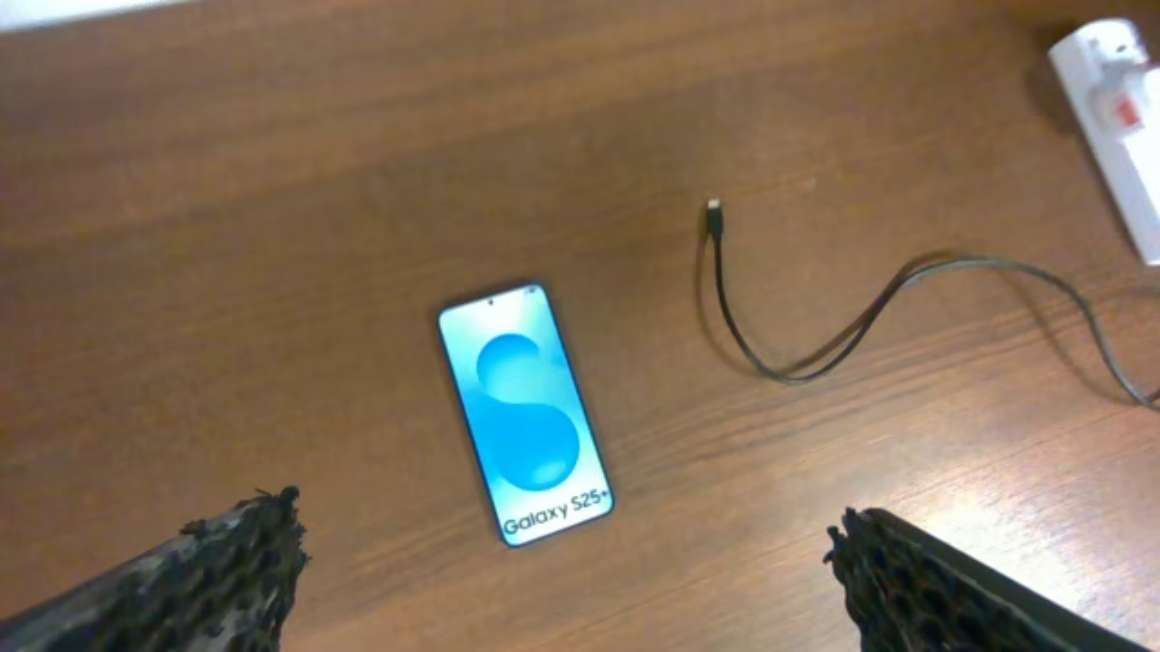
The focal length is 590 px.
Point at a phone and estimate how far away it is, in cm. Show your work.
Location: (546, 479)
Edge pixels: (488, 297), (561, 530)
Apparent size = sqrt((561 - 488)**2 + (530 - 297)**2) = 244 px
Real size ~ 15.7 cm
Distance from the camera = focal length * real size / apparent size = 590 * 15.7 / 244 = 38.0 cm
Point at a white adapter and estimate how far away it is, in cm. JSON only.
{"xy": [1110, 78], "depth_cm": 47.8}
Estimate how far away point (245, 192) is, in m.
0.389
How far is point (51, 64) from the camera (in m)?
0.385
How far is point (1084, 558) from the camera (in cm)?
43.0
